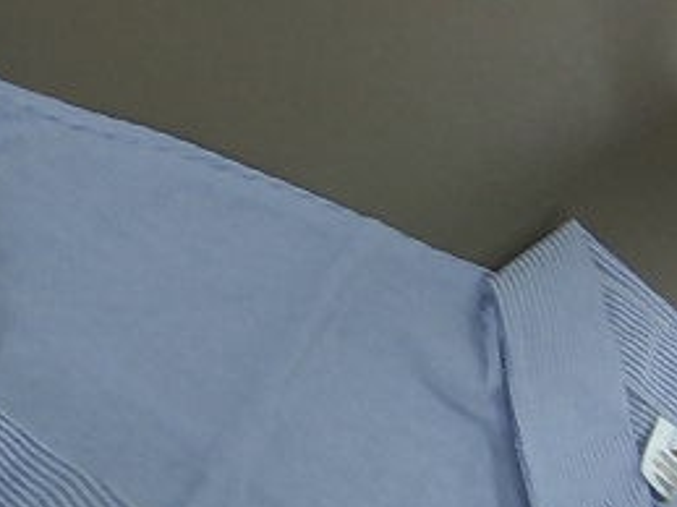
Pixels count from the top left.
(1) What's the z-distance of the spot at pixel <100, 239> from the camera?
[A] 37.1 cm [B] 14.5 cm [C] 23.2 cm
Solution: [A]
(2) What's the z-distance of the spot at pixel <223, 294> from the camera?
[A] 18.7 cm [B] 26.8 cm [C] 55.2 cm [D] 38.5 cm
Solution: [D]
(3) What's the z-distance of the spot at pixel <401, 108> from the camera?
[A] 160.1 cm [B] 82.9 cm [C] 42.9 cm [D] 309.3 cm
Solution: [C]
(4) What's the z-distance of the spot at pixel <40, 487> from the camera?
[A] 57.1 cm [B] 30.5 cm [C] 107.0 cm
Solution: [B]
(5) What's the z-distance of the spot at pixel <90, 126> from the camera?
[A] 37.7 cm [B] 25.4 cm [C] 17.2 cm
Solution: [A]
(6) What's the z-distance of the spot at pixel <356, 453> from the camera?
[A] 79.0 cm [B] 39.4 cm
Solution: [B]
